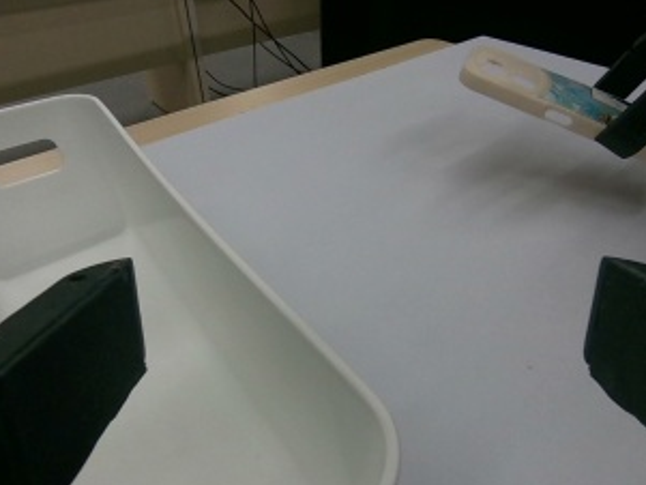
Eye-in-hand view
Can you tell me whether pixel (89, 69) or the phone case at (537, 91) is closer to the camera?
The phone case at (537, 91) is the nearer one.
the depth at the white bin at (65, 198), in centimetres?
28.7 centimetres, roughly.
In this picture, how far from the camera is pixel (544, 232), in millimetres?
316 millimetres, roughly.
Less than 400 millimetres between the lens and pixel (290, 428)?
yes
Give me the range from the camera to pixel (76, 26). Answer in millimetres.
Looks like 1377 millimetres.
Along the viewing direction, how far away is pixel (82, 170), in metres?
The camera is 0.281 metres from pixel (82, 170).
